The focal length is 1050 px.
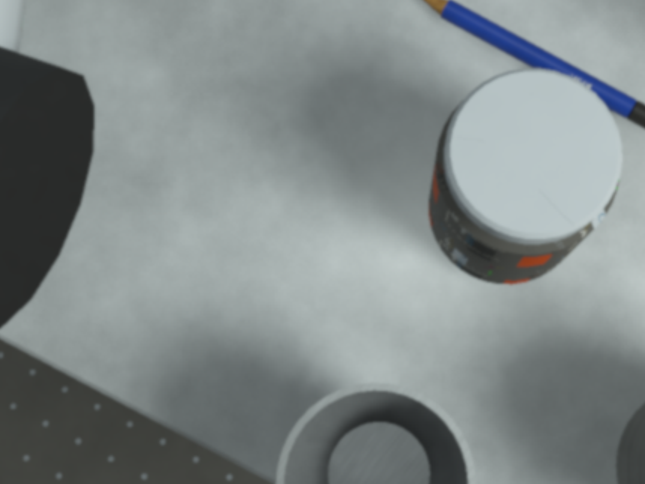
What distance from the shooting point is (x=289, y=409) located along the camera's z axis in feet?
1.67

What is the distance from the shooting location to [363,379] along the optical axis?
0.51m

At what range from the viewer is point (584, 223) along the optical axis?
0.40 metres

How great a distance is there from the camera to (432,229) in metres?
0.51

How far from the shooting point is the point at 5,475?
51.22 inches

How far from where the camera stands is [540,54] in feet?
1.71

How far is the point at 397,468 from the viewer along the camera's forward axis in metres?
0.50

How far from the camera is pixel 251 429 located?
20.06 inches
